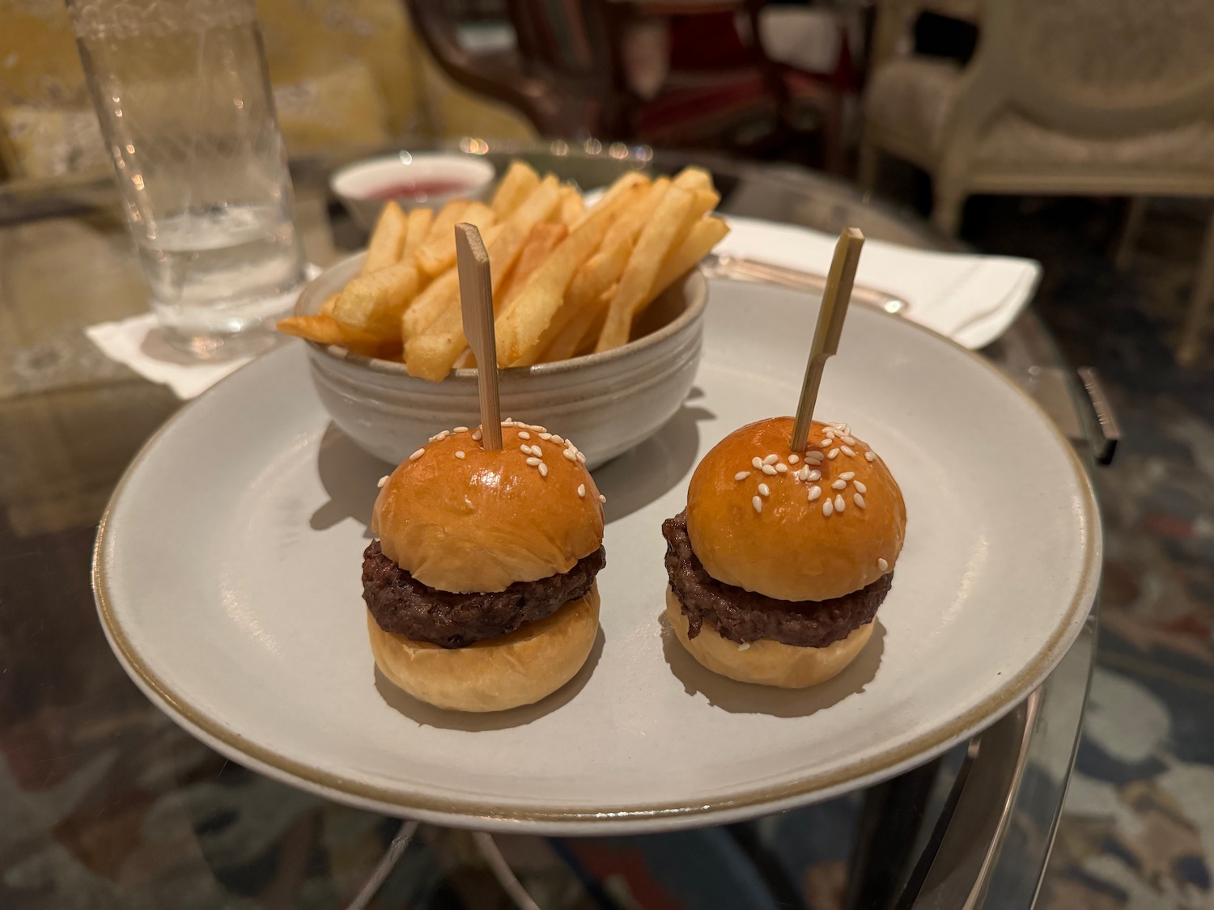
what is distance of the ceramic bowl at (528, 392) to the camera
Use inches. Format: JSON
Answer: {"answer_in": 11.5}
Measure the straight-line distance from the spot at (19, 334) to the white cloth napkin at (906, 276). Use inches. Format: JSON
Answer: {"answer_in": 14.9}
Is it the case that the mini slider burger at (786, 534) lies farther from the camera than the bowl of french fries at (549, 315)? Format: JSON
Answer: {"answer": false}
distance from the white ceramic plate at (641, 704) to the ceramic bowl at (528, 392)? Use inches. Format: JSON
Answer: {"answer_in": 3.7}
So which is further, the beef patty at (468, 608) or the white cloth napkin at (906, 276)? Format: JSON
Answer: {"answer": "white cloth napkin"}
